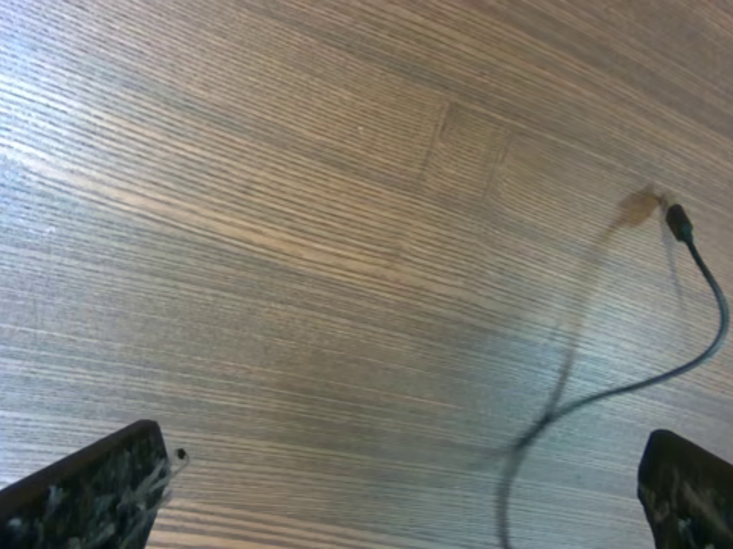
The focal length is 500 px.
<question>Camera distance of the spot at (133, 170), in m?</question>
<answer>Approximately 0.215 m</answer>
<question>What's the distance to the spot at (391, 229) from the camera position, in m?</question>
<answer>Approximately 0.243 m</answer>
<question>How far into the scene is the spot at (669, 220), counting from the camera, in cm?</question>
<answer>Approximately 28.1 cm</answer>
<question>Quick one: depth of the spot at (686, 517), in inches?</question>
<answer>Approximately 3.0 in</answer>
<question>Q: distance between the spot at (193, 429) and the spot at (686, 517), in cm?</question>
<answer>Approximately 20.6 cm</answer>
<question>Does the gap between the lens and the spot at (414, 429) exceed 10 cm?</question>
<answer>Yes</answer>
